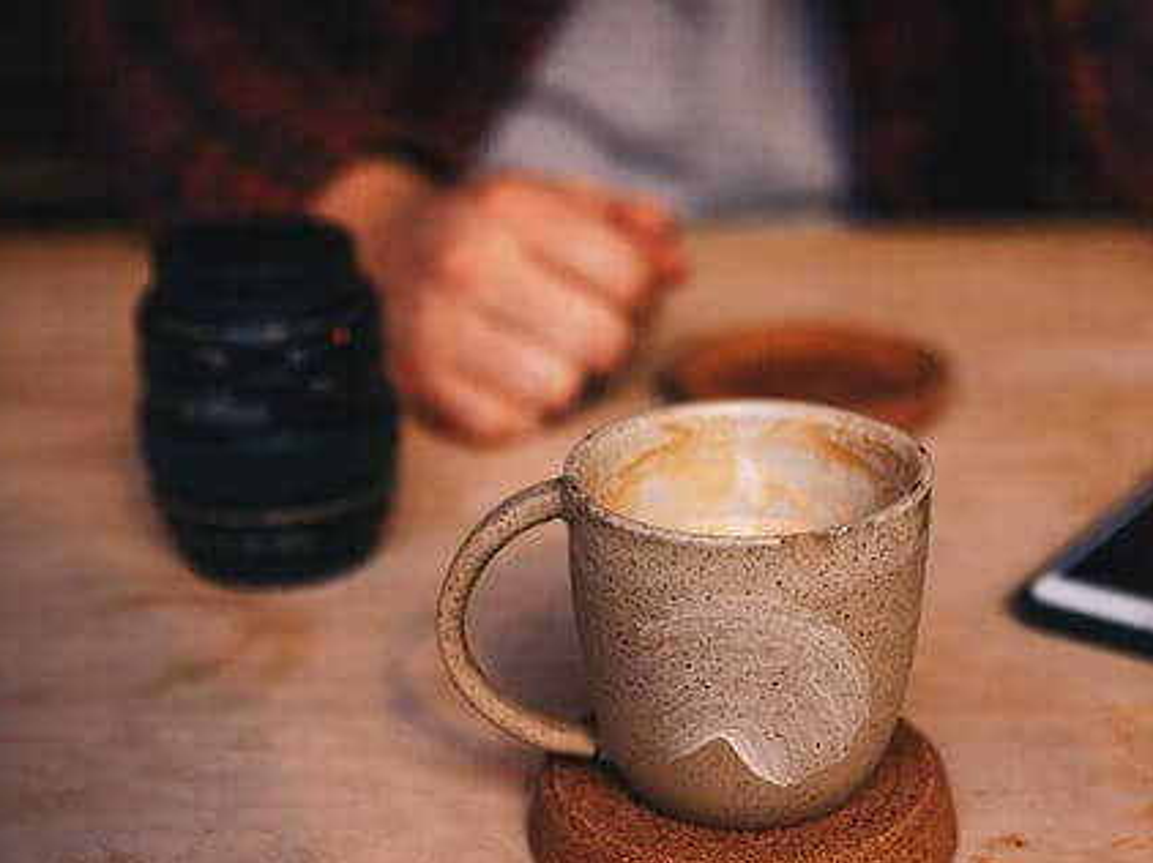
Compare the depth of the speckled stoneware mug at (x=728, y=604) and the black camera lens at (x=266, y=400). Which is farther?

The black camera lens

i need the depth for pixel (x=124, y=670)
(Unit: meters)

0.613 meters

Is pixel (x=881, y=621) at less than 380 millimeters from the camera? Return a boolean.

False

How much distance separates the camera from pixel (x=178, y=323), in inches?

24.0 inches

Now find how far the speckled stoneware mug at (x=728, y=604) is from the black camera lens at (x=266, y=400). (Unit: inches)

7.2 inches

